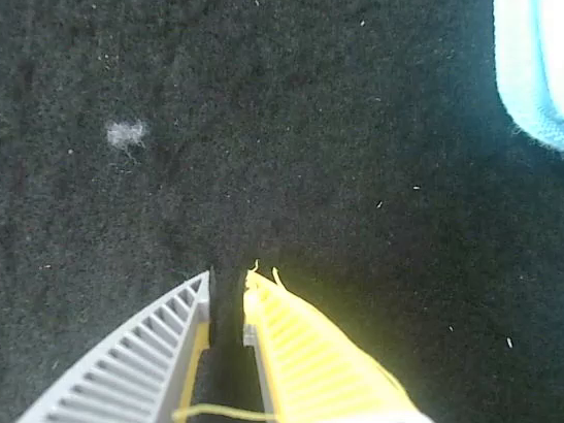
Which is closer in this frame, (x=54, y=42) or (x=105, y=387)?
(x=105, y=387)

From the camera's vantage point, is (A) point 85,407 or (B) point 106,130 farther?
(B) point 106,130

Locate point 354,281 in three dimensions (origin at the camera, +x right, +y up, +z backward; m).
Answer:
(0.023, -0.023, -0.153)

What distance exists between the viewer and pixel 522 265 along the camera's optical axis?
0.517ft

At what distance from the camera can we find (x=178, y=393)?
9.0 cm

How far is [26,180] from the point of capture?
0.151 meters

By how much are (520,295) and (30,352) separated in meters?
0.157

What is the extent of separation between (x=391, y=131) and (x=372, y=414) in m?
0.103

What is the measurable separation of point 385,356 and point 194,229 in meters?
0.073

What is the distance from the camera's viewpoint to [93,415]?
0.246 feet

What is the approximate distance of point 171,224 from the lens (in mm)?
152

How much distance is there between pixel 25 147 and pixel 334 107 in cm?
10.4

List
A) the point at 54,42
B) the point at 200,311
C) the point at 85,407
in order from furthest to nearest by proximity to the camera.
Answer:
the point at 54,42 → the point at 200,311 → the point at 85,407

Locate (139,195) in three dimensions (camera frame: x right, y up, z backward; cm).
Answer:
(-4.7, 0.5, -15.2)

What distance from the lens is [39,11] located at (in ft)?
0.519

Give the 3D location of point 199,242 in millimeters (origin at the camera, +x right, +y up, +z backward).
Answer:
(-27, -10, -152)

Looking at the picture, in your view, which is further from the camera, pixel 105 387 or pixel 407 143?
pixel 407 143

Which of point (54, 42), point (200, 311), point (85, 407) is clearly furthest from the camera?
point (54, 42)

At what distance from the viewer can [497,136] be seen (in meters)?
0.163

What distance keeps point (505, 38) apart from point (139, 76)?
125 mm

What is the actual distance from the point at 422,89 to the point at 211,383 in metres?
0.120

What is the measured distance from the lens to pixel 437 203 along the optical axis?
0.159 metres

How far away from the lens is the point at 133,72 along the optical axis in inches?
6.25
